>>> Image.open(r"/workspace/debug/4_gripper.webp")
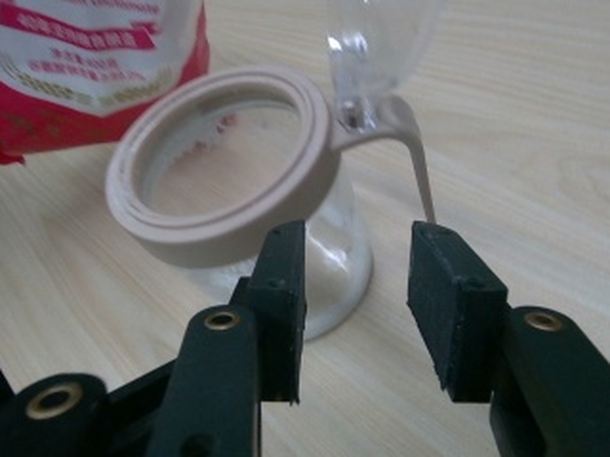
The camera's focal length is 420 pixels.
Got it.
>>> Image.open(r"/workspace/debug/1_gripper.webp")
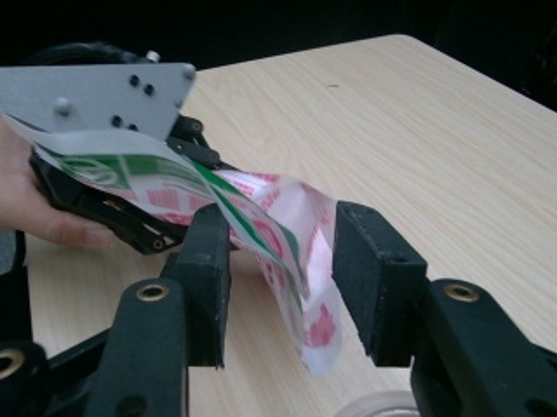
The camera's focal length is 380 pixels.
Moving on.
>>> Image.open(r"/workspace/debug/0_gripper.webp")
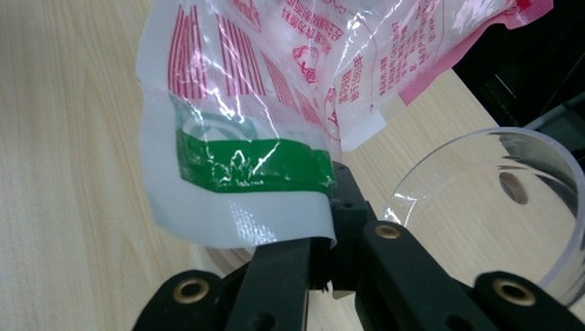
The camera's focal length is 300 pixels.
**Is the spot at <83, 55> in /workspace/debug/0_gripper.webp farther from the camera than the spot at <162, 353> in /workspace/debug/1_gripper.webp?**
yes

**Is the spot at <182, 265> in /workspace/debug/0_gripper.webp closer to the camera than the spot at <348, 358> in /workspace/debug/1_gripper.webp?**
yes

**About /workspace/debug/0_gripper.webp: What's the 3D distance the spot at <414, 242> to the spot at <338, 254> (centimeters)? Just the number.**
2.1

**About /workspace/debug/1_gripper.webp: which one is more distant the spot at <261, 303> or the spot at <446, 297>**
spot at <261, 303>

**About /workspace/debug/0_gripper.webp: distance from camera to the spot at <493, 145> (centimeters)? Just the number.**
12.4

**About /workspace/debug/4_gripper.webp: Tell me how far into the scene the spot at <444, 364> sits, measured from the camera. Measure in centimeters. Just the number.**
7.8

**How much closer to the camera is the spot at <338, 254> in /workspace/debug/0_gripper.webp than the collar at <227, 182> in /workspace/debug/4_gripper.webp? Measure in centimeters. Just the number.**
18.3

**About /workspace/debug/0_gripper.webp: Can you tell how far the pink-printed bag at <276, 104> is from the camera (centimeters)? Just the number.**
8.4

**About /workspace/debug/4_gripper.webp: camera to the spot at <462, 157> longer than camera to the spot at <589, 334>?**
yes

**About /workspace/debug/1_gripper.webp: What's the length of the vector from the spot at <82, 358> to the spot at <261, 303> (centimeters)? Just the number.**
21.5

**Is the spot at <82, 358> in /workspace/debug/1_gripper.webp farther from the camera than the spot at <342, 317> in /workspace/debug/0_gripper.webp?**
no

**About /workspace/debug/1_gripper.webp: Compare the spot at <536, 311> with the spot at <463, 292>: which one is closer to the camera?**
spot at <463, 292>

